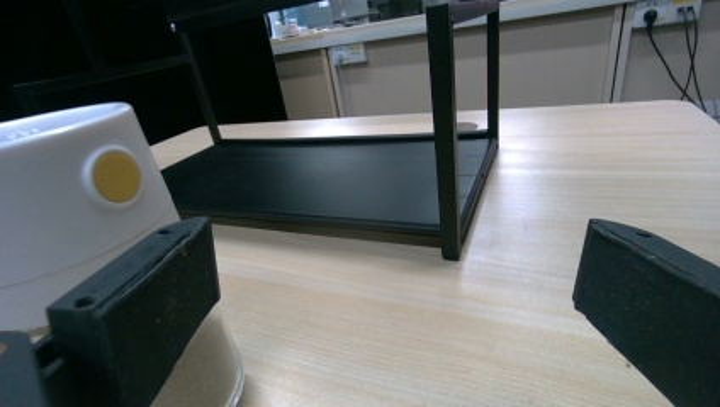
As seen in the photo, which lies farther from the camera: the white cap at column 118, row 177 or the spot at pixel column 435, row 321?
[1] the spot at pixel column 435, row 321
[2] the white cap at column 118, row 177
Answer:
1
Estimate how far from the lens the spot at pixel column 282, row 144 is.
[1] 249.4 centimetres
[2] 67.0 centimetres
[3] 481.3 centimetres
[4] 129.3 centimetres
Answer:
2
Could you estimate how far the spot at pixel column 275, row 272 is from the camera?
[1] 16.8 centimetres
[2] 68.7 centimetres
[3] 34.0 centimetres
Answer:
3
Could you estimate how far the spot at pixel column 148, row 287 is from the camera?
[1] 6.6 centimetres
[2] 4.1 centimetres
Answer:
1
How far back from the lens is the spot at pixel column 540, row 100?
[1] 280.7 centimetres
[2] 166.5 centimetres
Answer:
2
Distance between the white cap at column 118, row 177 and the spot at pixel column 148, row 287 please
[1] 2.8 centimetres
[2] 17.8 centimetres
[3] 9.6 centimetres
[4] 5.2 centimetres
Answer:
3
